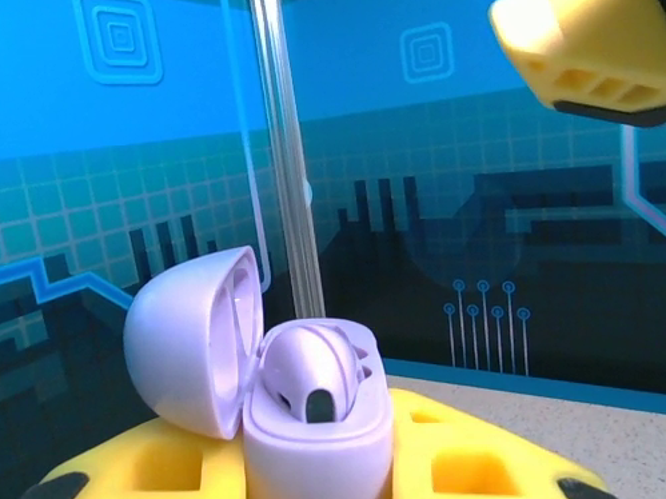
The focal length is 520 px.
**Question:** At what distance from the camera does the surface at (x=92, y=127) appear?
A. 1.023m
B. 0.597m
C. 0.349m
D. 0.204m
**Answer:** B.

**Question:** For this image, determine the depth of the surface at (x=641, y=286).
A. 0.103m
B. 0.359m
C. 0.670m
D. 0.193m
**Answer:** C.

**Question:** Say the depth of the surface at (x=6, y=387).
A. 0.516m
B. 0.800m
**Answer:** A.

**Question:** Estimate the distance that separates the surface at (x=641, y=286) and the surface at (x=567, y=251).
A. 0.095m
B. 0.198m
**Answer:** A.

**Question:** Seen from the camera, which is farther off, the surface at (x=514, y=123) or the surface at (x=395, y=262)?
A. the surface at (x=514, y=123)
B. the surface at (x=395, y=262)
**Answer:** B.

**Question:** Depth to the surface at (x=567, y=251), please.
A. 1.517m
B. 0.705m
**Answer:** B.

